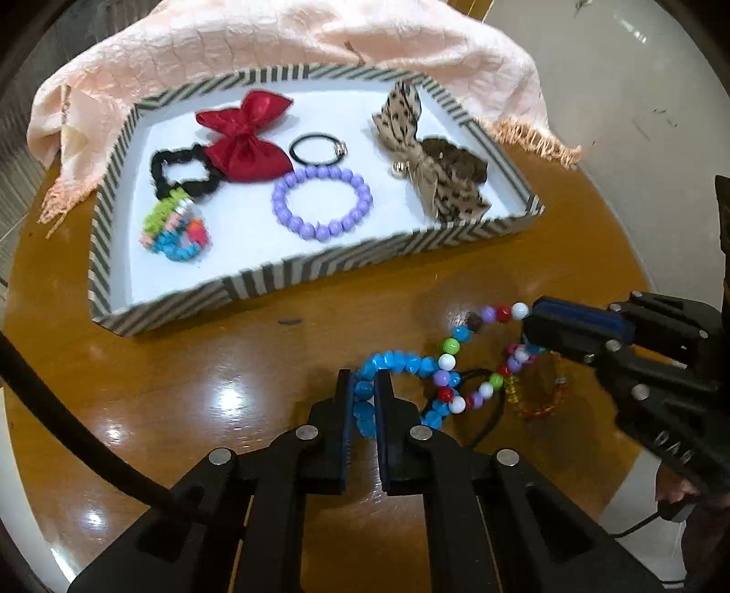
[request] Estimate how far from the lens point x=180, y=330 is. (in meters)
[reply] 0.136
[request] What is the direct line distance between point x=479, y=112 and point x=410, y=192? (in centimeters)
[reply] 23.0
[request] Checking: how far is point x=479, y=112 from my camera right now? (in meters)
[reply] 0.294
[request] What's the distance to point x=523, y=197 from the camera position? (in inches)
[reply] 8.4
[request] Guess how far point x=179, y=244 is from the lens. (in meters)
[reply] 0.141
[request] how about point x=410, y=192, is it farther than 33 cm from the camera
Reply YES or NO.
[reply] NO
